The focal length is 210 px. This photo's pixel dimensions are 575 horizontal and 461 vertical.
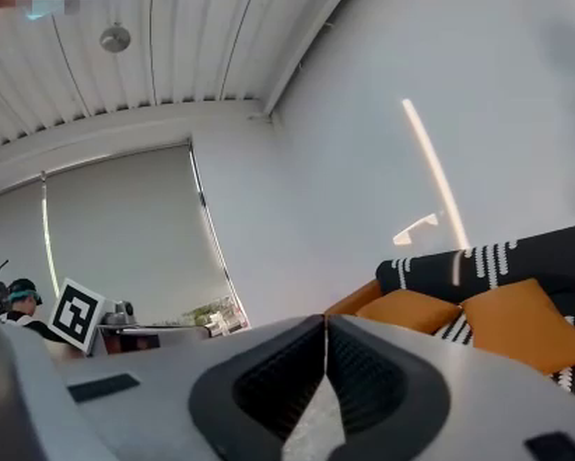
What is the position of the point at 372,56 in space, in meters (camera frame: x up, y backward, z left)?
(1.169, -1.063, -0.524)

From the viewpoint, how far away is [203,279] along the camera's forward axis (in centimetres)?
199.3

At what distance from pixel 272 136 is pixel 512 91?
7.108 ft

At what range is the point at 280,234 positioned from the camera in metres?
2.113

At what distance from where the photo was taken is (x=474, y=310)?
0.647 m

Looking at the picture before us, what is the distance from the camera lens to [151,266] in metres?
1.868

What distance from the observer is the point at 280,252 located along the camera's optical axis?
208.0cm

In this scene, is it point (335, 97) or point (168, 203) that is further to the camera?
point (168, 203)

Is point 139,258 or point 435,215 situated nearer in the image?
point 435,215

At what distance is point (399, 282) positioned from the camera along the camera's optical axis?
1.345 m

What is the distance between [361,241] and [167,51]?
2199mm

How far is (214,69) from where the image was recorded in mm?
1595

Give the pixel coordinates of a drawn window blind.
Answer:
[115,236]

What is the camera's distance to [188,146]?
2118 mm

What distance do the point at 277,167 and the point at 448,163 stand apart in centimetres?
167.7

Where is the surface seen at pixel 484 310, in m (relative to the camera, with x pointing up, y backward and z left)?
(-0.350, -0.599, -0.763)

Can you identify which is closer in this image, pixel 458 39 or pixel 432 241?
pixel 458 39

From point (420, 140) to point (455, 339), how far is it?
1073mm
